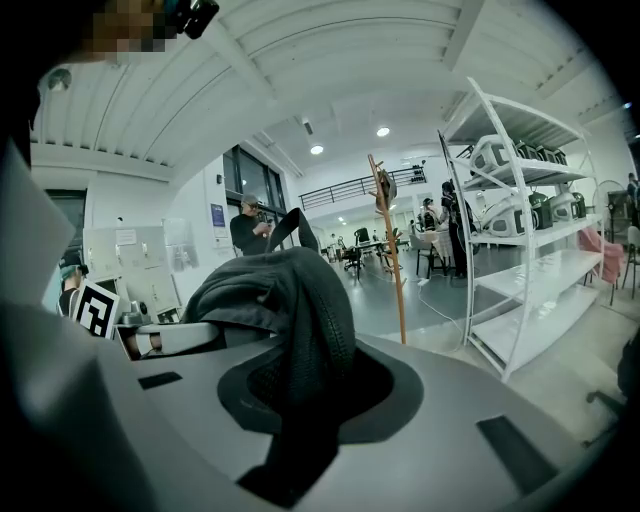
the point at 437,235-the point at 217,182 closer to camera = The point at 437,235.
the point at 421,266 depth estimate = 300 cm.
the point at 221,154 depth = 151 cm.
3D distance between the point at 229,144 and the point at 235,198 = 233 cm.
sensor-to-point at 229,144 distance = 140 cm.
